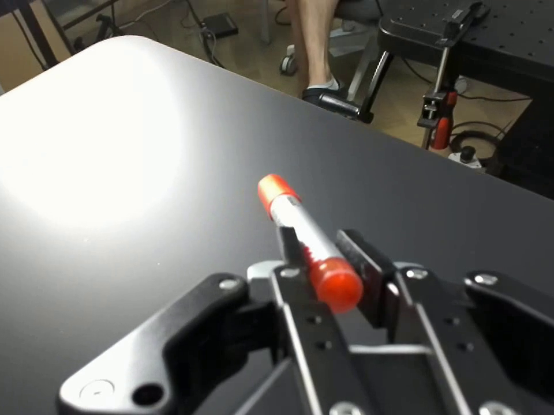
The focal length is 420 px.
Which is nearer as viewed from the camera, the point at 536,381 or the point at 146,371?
the point at 146,371

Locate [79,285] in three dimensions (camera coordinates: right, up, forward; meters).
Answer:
(-0.152, -0.060, 0.315)

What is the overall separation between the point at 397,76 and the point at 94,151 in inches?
64.38

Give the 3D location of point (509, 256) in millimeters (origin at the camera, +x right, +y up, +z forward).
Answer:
(164, -35, 314)

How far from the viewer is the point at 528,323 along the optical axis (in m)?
0.109

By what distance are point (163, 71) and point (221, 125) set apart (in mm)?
134

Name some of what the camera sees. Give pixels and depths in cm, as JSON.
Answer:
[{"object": "black perforated bench", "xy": [521, 64], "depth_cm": 47.0}, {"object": "marker", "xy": [306, 230], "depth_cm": 16.9}]

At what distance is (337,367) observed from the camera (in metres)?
0.082

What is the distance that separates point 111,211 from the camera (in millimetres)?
361

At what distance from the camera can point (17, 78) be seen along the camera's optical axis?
1335 mm

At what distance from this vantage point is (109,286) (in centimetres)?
31.3

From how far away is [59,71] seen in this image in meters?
0.517

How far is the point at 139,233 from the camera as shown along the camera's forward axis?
0.345 metres

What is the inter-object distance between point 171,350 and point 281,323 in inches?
1.19

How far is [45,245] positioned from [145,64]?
0.889ft

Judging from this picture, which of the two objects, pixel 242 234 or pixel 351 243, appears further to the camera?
pixel 242 234

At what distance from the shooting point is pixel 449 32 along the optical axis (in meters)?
0.486

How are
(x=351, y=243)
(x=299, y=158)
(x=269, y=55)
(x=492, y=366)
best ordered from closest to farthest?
(x=492, y=366) < (x=351, y=243) < (x=299, y=158) < (x=269, y=55)
